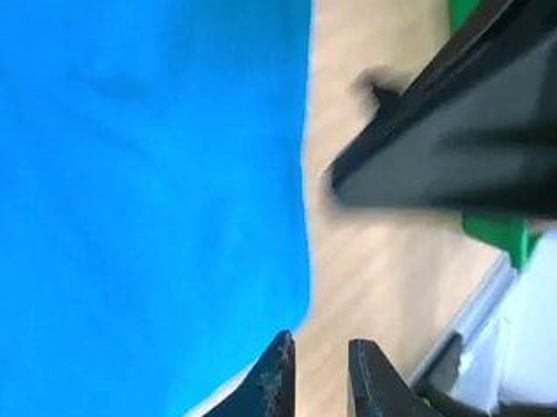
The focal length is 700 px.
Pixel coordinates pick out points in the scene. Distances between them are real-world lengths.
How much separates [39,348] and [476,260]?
0.527 meters

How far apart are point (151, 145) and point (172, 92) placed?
0.020 metres

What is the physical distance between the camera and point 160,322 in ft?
0.883

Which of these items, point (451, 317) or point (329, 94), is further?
point (451, 317)

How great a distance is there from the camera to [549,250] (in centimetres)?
82.7

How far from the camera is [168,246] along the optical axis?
0.862 feet

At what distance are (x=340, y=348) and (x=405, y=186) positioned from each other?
27.5cm

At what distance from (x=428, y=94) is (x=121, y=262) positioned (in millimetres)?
120

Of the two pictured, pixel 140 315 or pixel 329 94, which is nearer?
pixel 140 315

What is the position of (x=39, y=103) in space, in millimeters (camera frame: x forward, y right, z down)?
(207, -68, -30)

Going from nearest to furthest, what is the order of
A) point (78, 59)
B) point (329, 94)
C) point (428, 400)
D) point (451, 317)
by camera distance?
point (78, 59) < point (329, 94) < point (428, 400) < point (451, 317)

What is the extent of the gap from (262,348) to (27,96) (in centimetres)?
17.5

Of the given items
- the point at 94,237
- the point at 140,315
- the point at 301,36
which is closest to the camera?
the point at 94,237

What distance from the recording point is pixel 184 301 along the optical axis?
0.907 feet

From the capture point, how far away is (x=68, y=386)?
0.239 metres

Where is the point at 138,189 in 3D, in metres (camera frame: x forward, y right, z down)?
(0.246, -0.048, -0.006)

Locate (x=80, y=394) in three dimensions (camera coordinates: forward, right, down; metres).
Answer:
(0.244, -0.069, 0.065)

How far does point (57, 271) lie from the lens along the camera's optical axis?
0.743 feet

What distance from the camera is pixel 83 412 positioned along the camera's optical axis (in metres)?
0.246

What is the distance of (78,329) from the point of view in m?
0.239

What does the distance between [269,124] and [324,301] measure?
161 mm

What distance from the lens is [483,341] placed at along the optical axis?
787 millimetres

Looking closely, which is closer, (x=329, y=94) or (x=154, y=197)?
(x=154, y=197)
